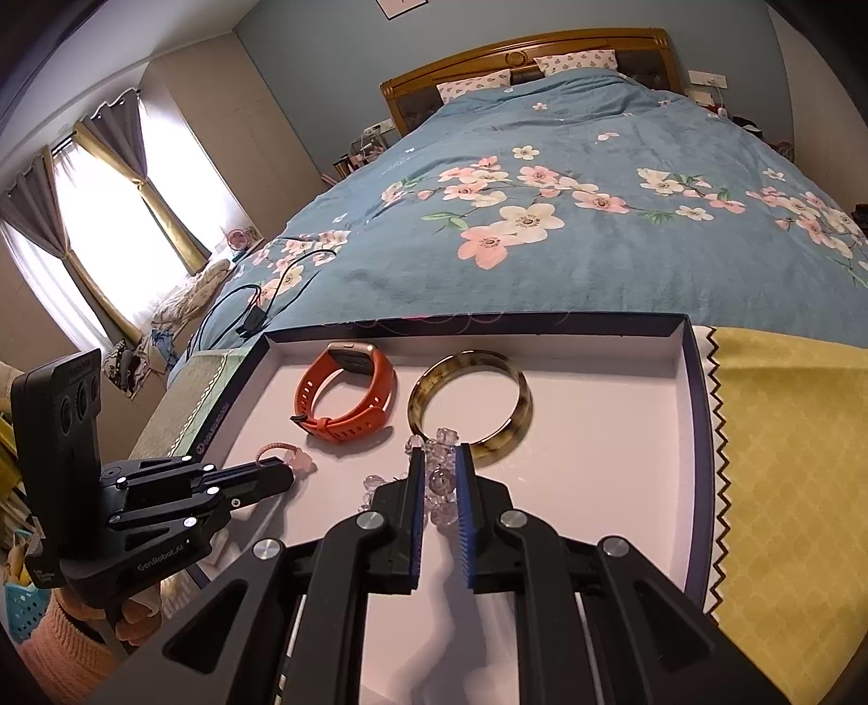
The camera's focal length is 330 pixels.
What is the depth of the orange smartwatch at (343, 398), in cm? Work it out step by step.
True size ≈ 6.1 cm
Endpoints: (331, 442), (359, 343)
Size in the image = √((359 − 331)² + (442 − 343)²) = 103 px
Depth = focal length × true size / size in the image = 330 × 6.1 / 103 = 19.5 cm
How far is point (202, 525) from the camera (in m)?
0.113
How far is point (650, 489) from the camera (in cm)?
10.8
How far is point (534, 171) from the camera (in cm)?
52.6
